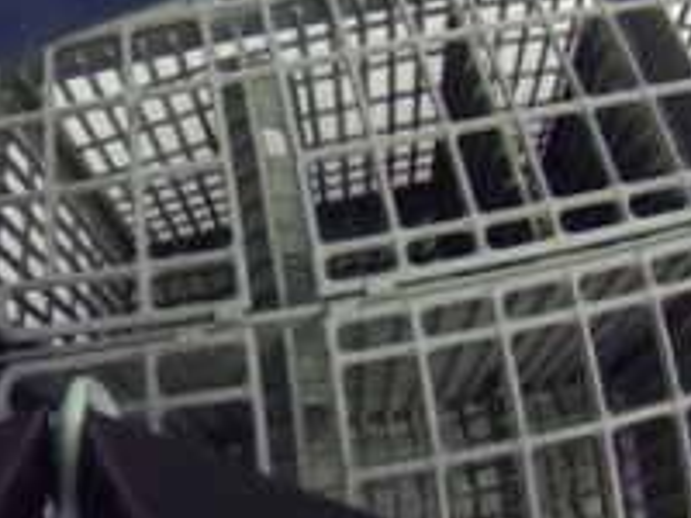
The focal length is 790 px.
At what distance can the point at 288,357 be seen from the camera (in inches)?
5.23

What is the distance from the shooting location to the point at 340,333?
0.137 m

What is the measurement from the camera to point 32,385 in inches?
5.11

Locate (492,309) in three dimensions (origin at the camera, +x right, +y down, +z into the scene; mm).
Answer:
(26, 8, 134)

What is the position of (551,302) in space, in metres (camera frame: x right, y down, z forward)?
(0.038, 0.008, 0.140)

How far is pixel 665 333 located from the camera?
0.426 feet

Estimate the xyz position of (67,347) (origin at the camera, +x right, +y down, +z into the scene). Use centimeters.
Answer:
(-4.8, 1.6, 13.1)

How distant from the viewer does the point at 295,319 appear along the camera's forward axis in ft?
0.436

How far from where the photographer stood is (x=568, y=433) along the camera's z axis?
4.89 inches

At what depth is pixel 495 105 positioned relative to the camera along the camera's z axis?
15.6 cm

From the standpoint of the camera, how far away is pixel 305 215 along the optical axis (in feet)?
0.465

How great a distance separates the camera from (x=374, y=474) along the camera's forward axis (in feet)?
0.405
